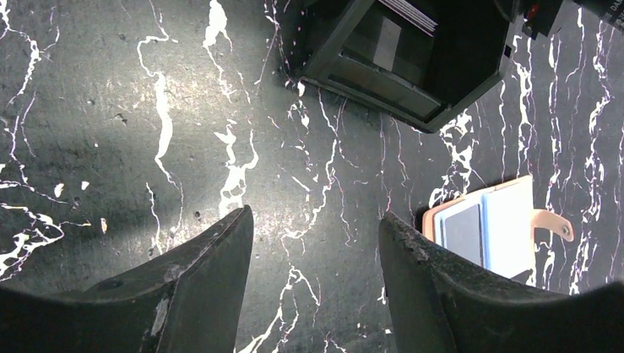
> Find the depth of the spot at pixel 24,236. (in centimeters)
Roughly 18.7 centimeters.
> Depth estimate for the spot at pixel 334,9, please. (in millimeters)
Roughly 214 millimeters.
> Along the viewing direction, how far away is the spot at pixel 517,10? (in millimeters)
Roughly 197 millimeters.
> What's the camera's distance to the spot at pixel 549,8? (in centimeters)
Roughly 17.6 centimeters.
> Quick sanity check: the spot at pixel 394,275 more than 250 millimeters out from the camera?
No.
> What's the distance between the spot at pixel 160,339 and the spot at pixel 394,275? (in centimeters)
Roughly 7.2 centimeters.
